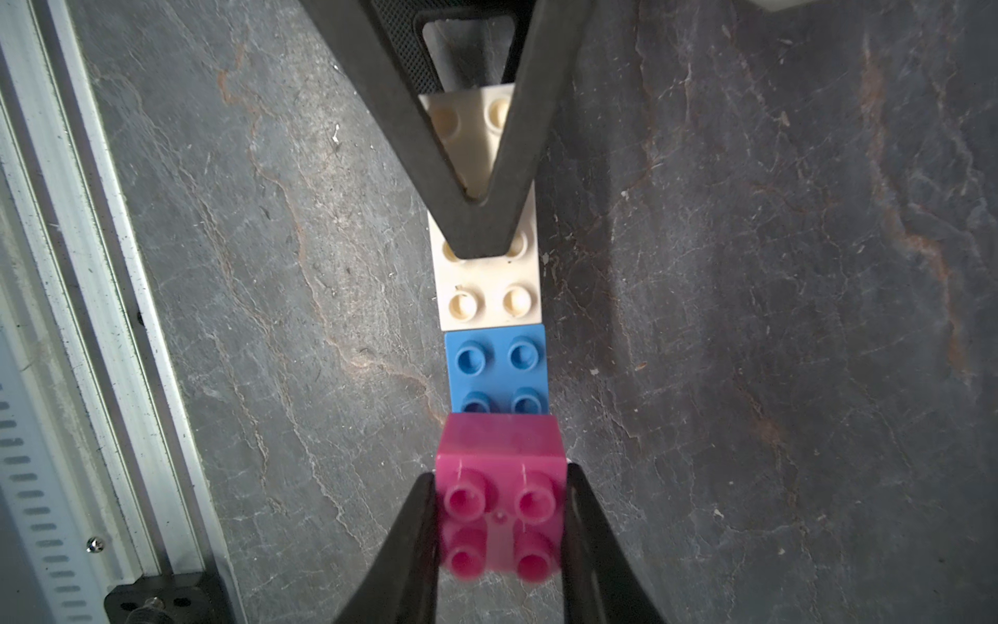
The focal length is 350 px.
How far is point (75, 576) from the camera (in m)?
0.22
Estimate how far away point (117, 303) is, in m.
0.19
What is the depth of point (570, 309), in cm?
18.4
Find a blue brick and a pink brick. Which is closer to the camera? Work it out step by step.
Blue brick: at (497, 358), depth ≈ 10.2 cm
Pink brick: at (500, 453), depth ≈ 8.0 cm
Depths: 8.0 < 10.2
Closer: pink brick
